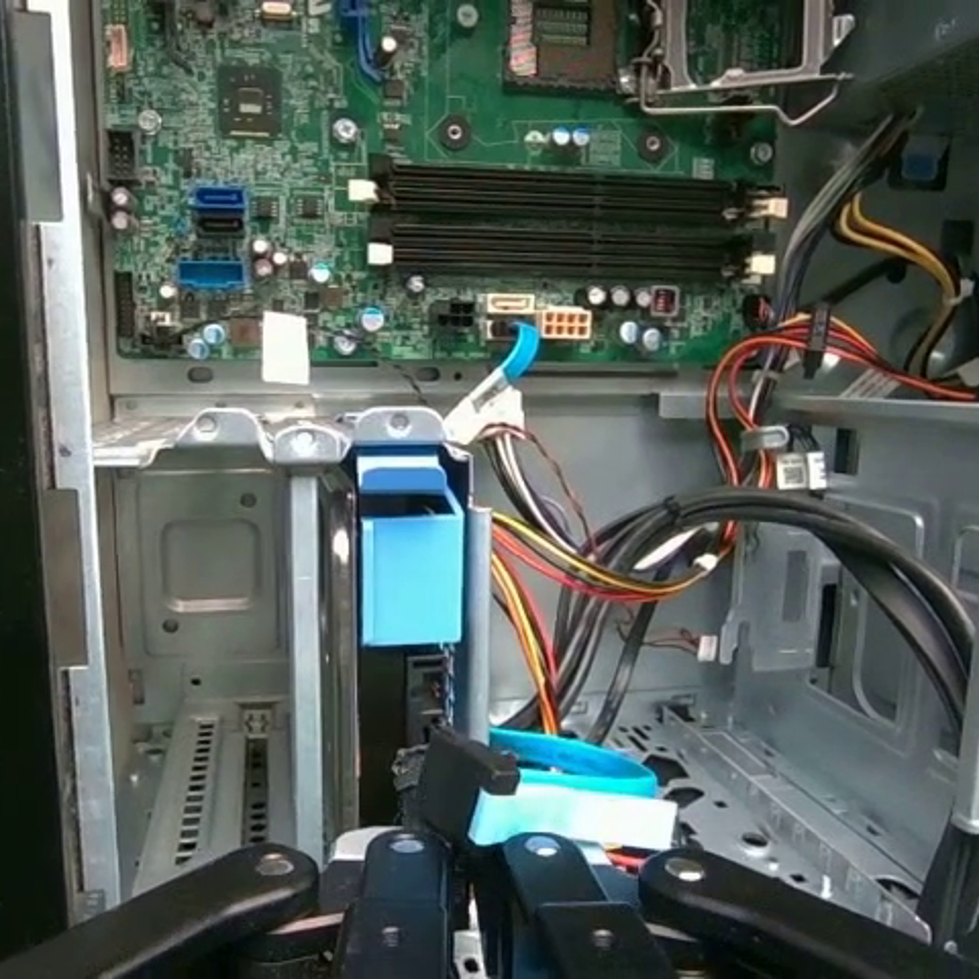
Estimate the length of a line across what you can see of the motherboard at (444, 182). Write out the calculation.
True size ≈ 24.4 cm
Edge pixels: (105, 182), (769, 182)
Apparent size = 769 - 105 = 664 px
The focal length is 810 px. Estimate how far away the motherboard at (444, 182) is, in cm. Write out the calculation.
Distance = focal length × true size / apparent size = 810 × 24.4 / 664 = 29.8 cm
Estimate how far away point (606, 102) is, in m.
0.295
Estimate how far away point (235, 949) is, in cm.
9.8
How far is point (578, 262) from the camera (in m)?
0.296
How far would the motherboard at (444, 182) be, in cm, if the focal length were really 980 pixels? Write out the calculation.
Distance = focal length × true size / apparent size = 980 × 24.4 / 664 = 36.0 cm
